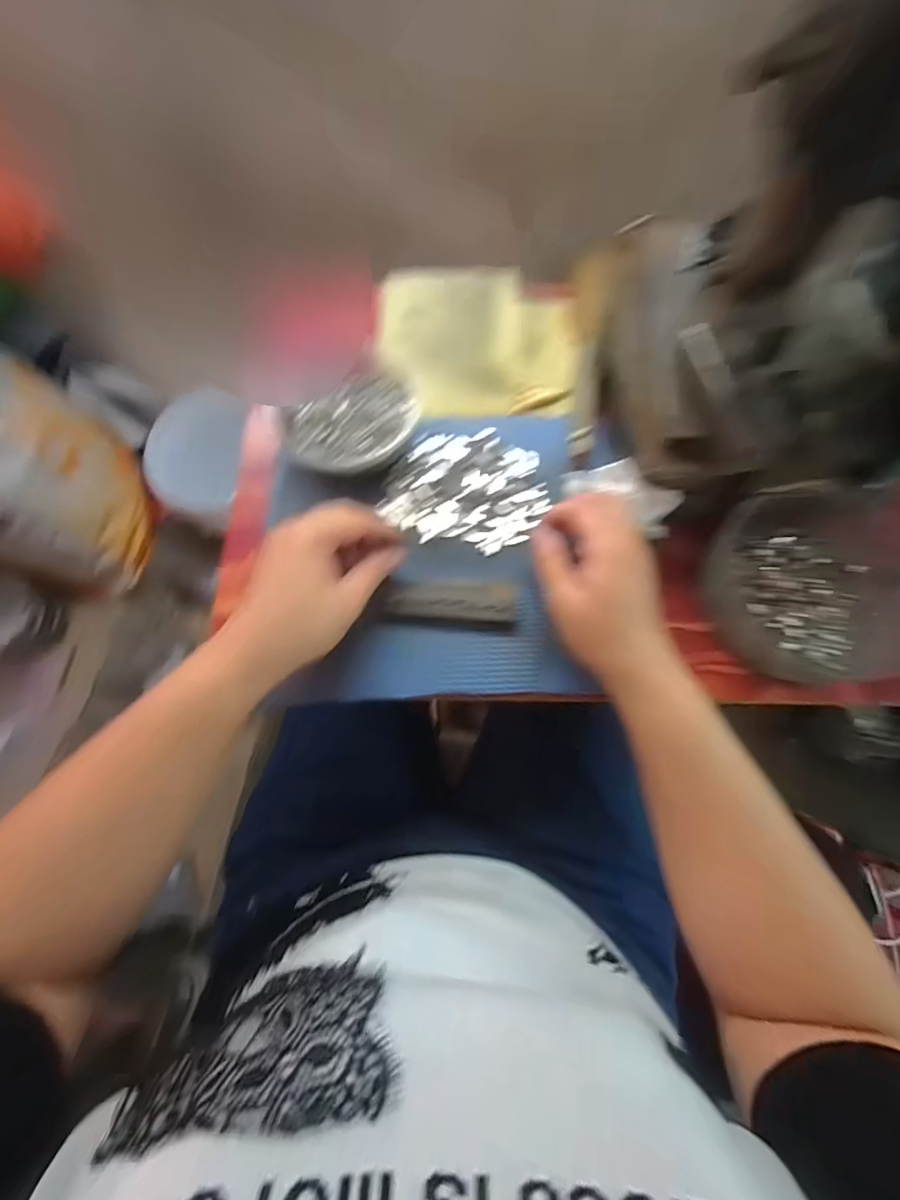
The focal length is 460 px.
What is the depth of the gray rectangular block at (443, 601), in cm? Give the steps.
Edge pixels: (385, 599), (518, 606)
True size ≈ 9.6 cm
Size in pixels = √((518 − 385)² + (606 − 599)²) = 133 px
Depth = focal length × true size / size in pixels = 460 × 9.6 / 133 = 33.2 cm
